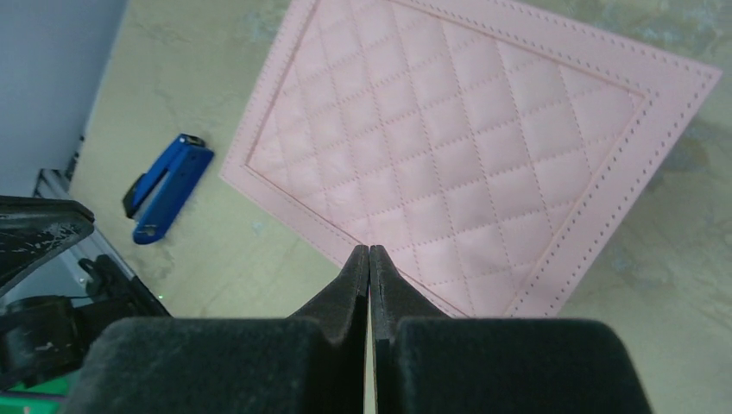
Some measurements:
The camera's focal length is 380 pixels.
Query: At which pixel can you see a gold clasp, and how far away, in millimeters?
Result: I can't see the gold clasp here.
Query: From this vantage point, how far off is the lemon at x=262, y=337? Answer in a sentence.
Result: I can't see the lemon here.
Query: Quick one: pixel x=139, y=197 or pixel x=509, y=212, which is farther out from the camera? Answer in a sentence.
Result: Pixel x=139, y=197 is more distant.
